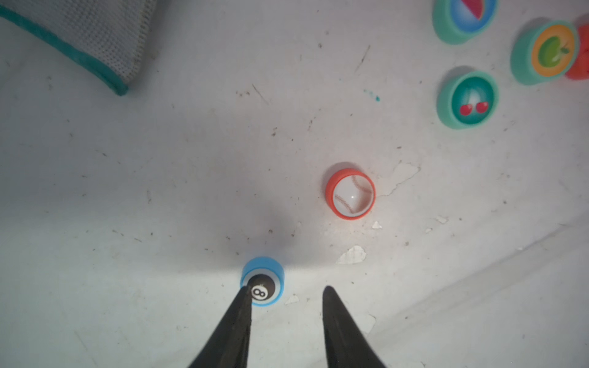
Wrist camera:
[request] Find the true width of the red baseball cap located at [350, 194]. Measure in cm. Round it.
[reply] around 3 centimeters
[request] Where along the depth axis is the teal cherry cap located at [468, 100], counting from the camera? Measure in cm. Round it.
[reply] around 10 centimeters
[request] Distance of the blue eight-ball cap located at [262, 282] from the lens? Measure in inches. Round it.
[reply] around 5 inches
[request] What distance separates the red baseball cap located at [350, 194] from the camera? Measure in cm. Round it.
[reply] around 11 centimeters
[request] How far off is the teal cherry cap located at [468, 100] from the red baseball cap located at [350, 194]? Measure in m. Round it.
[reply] around 0.07 meters
